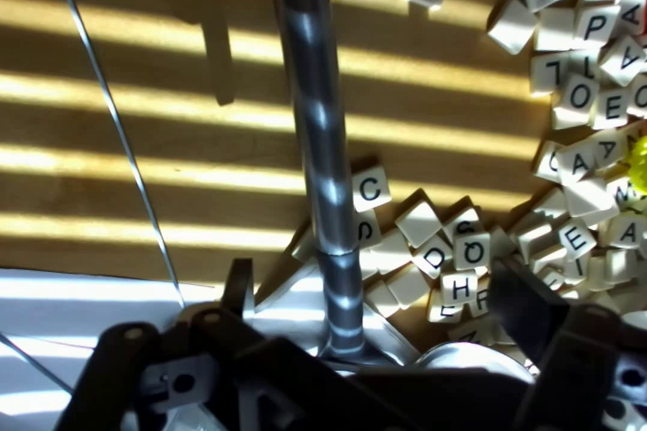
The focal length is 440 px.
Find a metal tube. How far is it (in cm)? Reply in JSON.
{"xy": [308, 38], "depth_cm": 15.6}
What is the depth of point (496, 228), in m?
0.23
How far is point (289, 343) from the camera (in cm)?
9.7
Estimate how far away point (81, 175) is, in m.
0.19
